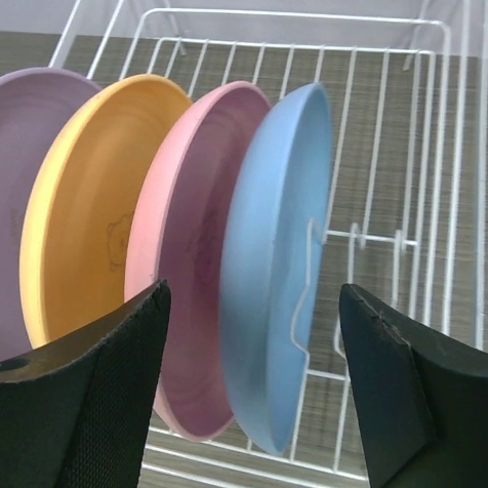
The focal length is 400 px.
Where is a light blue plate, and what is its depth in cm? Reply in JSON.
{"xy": [283, 180], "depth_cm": 14.6}
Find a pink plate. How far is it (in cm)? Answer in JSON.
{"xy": [176, 174], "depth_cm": 15.5}
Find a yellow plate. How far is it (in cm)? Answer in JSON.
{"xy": [53, 246], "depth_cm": 16.4}
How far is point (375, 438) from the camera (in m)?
0.106
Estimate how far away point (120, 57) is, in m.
0.439
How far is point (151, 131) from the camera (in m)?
0.254
